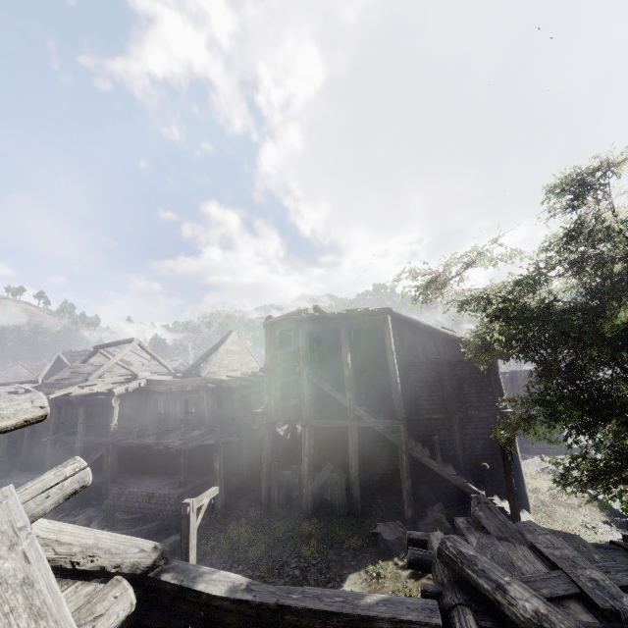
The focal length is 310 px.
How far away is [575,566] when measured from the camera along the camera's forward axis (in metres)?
4.49

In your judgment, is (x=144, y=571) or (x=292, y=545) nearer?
(x=144, y=571)

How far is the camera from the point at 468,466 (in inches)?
621

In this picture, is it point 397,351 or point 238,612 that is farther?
point 397,351

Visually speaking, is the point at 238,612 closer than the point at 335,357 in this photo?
Yes

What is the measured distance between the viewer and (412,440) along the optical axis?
15.7 metres

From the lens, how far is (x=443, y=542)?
175 inches

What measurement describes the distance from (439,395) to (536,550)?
1189cm

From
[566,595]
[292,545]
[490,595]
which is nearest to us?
[490,595]

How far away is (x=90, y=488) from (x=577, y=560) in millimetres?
22475

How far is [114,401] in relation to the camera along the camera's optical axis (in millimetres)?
18516

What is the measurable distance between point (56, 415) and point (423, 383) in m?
22.2

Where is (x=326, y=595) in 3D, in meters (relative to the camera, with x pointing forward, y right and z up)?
(4.13, 0.16, -3.70)

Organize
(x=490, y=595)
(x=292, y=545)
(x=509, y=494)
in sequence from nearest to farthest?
(x=490, y=595) → (x=509, y=494) → (x=292, y=545)

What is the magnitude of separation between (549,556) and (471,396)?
12.4 m

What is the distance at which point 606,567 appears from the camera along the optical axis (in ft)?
14.8

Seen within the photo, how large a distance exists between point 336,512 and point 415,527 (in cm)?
361

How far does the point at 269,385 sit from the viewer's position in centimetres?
1712

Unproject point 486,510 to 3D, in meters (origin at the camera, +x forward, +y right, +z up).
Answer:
(6.33, 3.47, -3.96)

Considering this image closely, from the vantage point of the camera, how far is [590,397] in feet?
30.7

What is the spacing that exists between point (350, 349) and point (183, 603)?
48.0 ft

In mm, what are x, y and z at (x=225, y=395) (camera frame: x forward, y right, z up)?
(21266, -6014, -5549)

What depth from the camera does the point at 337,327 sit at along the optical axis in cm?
1656
